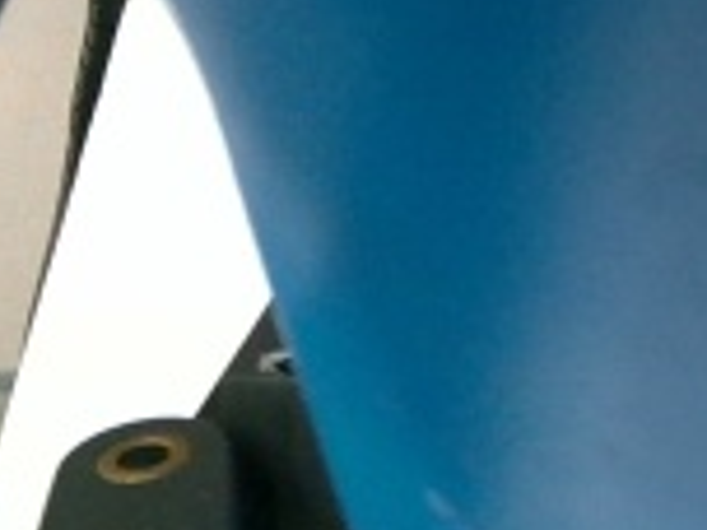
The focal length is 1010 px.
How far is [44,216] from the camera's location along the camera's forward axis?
3.739 feet

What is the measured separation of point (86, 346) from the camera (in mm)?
227

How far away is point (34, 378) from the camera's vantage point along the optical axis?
0.737ft

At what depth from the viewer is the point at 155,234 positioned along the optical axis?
0.800ft

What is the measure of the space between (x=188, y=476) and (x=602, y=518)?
0.102 ft

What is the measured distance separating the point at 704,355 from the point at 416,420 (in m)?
0.019

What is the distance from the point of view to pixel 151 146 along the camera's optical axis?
0.857 ft

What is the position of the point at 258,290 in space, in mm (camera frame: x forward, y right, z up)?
(230, -20, -5)

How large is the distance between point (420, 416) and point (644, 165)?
2.3 centimetres

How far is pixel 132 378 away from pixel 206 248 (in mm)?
35

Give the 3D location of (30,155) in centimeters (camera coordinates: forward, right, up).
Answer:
(120.1, -34.7, 12.3)

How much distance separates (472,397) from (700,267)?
0.64 inches

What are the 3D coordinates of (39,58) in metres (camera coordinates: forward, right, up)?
(1.309, -0.369, 0.252)

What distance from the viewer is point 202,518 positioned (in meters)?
0.071

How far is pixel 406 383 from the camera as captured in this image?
0.058m

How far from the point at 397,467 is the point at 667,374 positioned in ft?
0.070

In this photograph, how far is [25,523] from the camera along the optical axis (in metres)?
0.206

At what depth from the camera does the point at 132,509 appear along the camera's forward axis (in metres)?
0.073
